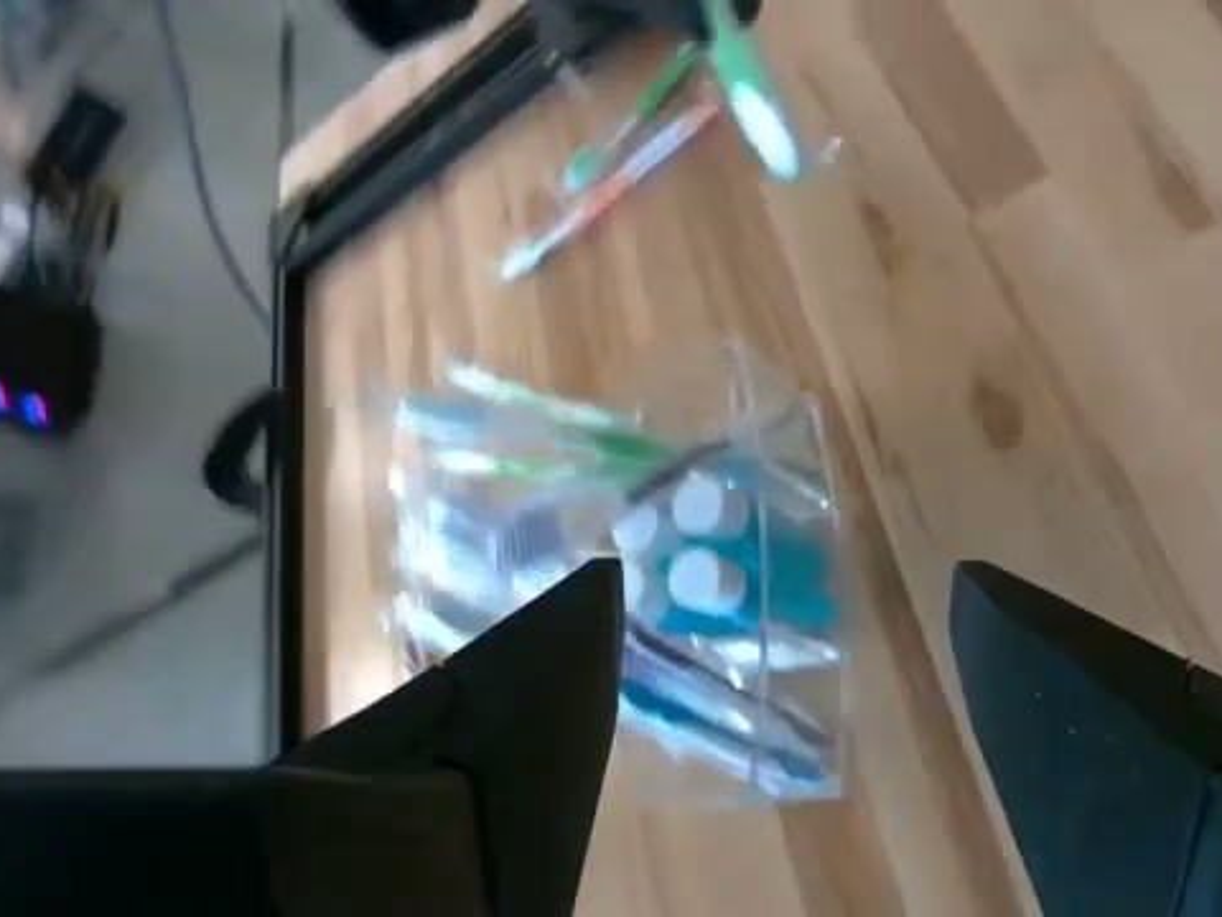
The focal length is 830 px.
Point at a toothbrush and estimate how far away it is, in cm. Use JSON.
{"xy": [663, 143], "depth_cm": 52.3}
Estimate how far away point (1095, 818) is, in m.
0.074
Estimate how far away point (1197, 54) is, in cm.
35.7
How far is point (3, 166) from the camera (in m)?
3.772
